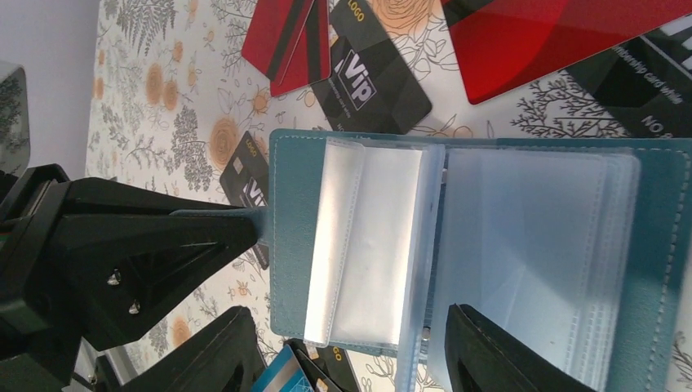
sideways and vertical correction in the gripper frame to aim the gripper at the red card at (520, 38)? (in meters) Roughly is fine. Right: 0.06 m, up: 0.07 m
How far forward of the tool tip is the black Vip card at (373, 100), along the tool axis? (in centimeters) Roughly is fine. 11 cm
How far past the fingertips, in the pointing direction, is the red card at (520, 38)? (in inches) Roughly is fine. 3 in
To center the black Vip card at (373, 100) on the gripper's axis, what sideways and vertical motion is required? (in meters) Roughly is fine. Right: 0.01 m, up: 0.04 m
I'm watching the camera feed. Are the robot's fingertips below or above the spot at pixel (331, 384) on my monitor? Above
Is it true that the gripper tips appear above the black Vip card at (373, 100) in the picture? No
